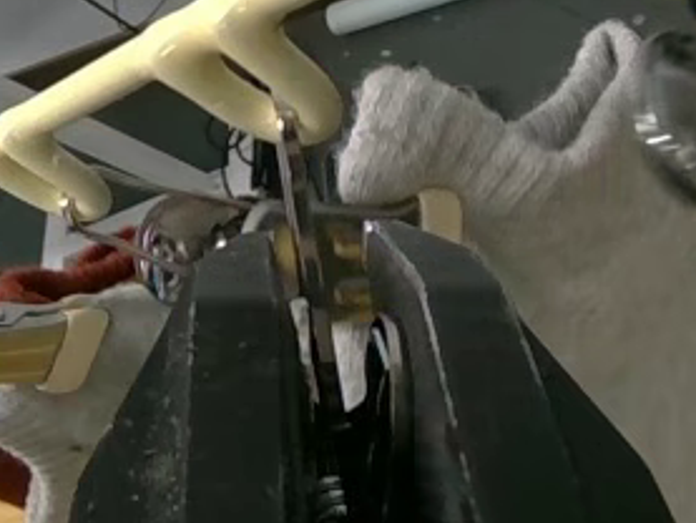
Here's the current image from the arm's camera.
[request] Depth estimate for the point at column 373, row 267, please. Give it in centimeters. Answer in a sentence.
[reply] The camera sees the point at column 373, row 267 at a depth of 9 cm.
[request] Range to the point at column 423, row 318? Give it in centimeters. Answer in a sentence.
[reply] In this image, the depth of the point at column 423, row 318 is roughly 8 cm.
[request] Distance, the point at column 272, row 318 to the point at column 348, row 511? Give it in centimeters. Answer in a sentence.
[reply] Between the point at column 272, row 318 and the point at column 348, row 511, the distance is 2 cm.
